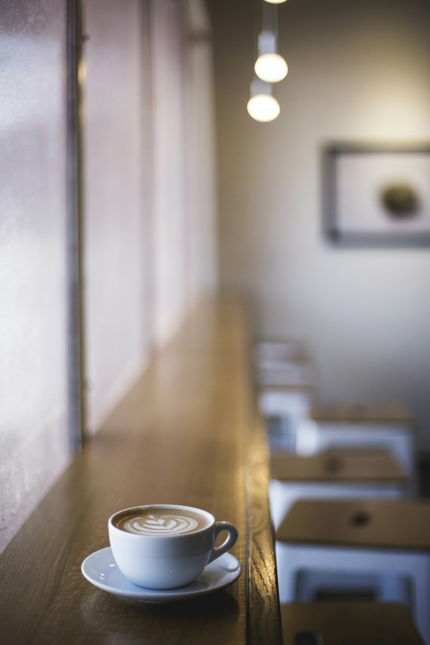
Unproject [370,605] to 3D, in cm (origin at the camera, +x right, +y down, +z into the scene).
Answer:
(29, 54, 117)

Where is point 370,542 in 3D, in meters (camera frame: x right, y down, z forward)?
(0.33, 0.47, 1.31)

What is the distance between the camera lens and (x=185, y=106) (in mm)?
4016

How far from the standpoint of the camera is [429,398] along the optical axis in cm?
488

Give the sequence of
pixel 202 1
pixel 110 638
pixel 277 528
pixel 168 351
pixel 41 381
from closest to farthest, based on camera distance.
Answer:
pixel 110 638 < pixel 41 381 < pixel 277 528 < pixel 168 351 < pixel 202 1

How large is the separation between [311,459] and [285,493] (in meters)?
0.19

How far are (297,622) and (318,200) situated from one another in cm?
395

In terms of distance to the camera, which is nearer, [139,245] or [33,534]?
[33,534]

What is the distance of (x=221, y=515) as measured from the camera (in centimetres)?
87

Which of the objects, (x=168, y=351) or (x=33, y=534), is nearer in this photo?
(x=33, y=534)

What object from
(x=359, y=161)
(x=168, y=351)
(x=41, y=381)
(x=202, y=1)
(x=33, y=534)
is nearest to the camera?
(x=33, y=534)

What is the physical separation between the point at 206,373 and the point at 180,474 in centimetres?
103

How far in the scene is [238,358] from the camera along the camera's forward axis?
2.41 metres

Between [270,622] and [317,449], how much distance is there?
2.10 m

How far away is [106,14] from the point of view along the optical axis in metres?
1.47

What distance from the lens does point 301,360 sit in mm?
3949

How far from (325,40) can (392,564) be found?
4322 millimetres

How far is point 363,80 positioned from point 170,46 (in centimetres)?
217

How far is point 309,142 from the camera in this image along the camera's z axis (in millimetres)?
4699

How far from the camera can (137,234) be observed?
6.87ft

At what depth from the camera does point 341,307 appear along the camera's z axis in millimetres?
4820

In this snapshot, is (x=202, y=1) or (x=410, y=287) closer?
(x=202, y=1)

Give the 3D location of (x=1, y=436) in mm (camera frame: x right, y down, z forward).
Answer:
(-279, 148, 802)
